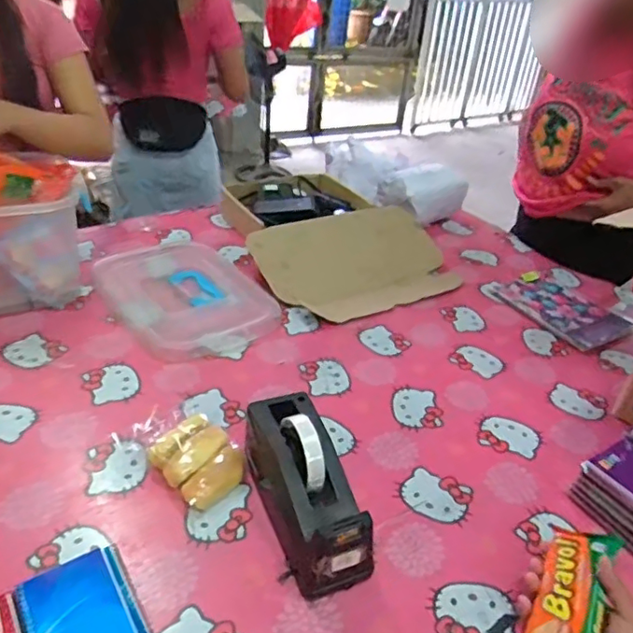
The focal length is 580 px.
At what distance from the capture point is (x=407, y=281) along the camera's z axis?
3.732ft

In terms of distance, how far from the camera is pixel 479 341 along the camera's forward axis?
993 millimetres

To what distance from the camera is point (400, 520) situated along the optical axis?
666mm

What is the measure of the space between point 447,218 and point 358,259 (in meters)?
0.411

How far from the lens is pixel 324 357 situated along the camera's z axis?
912mm

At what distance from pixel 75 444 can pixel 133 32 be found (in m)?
1.228

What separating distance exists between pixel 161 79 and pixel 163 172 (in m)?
0.253

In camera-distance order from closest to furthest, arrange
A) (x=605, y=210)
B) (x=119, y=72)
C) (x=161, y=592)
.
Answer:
(x=161, y=592)
(x=605, y=210)
(x=119, y=72)

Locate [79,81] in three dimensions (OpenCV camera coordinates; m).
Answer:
(-0.443, -0.439, 1.081)

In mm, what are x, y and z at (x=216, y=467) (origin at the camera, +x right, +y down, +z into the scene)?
(-116, 175, 669)

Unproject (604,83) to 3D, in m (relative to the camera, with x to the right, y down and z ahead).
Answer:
(0.546, -0.442, 1.096)

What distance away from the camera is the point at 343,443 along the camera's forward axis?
75.8 cm

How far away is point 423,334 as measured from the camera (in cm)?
98.4

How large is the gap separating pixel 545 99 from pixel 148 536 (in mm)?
1079

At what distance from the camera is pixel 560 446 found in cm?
80.7

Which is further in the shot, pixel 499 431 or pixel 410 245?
pixel 410 245

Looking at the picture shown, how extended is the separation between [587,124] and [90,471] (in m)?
1.039

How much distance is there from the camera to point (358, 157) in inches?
55.21

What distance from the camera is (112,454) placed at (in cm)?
70.0

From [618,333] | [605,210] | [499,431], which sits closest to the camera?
[499,431]

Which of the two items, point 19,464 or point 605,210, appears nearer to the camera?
point 19,464

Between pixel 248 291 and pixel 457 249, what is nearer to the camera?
pixel 248 291

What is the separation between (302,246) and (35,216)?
1.508 feet
